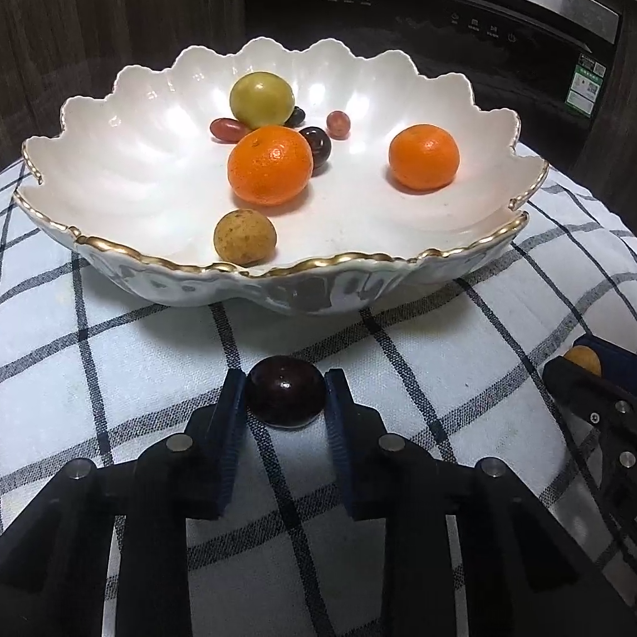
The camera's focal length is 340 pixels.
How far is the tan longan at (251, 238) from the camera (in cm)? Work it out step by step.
Actual size ~ 2.8 cm
Opposite edges: (213, 238), (277, 238)
Apparent size = 277 - 213 = 64 px
Distance from the camera = focal length * actual size / apparent size = 340 * 2.8 / 64 = 14.9 cm
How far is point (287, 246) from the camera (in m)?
0.167
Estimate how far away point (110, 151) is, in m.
0.191
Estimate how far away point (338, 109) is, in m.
0.255
